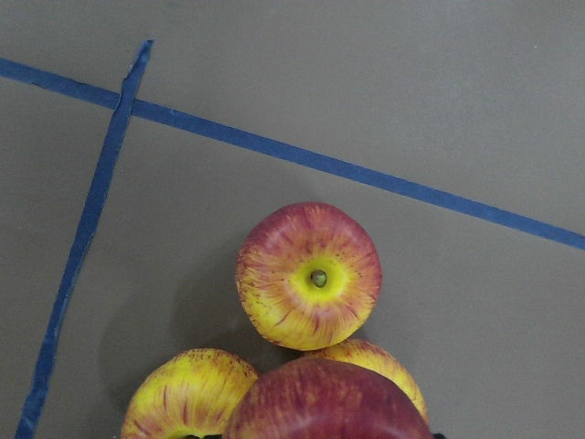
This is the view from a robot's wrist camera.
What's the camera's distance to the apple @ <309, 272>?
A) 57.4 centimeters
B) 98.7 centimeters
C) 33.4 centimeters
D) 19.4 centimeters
D
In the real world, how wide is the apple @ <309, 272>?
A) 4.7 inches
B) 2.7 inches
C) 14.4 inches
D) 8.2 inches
B
